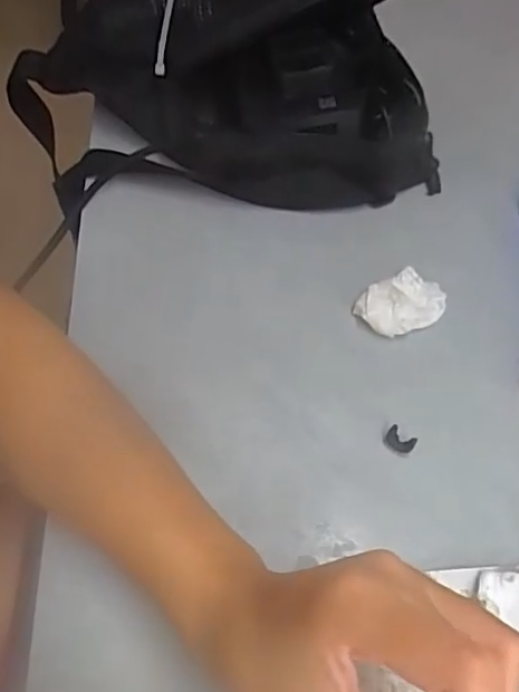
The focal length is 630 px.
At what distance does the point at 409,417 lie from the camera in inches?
13.55

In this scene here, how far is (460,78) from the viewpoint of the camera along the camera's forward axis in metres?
0.561

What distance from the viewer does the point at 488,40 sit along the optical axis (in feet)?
1.844

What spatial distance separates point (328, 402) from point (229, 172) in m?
0.171

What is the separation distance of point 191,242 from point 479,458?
22.5 cm

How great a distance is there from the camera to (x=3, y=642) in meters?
0.414

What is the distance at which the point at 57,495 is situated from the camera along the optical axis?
26.9 cm

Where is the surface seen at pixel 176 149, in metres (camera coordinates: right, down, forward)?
(-0.055, -0.131, 0.434)

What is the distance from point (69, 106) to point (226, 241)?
0.245 m

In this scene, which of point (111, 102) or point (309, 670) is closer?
point (309, 670)

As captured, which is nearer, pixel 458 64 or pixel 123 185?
pixel 123 185

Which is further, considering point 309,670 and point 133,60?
point 133,60

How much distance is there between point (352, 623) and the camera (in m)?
0.180

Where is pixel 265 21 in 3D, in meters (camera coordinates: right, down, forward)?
(0.004, -0.208, 0.426)

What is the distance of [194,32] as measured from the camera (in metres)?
0.450

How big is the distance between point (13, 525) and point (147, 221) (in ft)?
0.748

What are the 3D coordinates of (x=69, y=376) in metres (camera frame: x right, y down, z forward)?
(-0.091, 0.015, 0.301)

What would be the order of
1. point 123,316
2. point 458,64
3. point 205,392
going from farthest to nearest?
point 458,64 → point 123,316 → point 205,392

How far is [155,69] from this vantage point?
17.16 inches

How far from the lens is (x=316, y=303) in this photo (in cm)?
39.3

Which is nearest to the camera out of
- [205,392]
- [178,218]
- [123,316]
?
[205,392]

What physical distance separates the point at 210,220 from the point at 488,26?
0.327 m

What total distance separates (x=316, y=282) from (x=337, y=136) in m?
0.094
